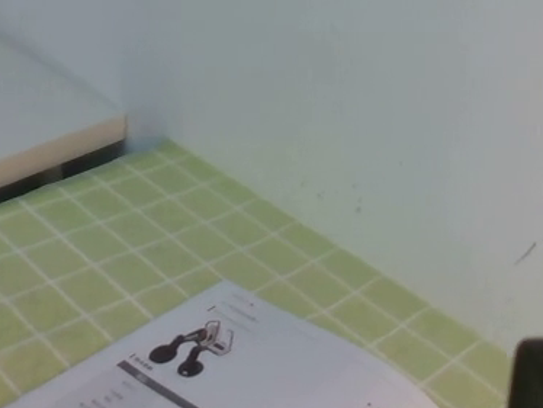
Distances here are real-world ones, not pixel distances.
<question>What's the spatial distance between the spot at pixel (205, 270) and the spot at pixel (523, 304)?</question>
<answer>roughly 24.5 centimeters</answer>
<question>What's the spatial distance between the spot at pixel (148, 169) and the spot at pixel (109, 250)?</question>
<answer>roughly 13.4 centimeters</answer>
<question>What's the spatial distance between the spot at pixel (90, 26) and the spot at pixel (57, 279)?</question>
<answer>roughly 33.8 centimeters</answer>
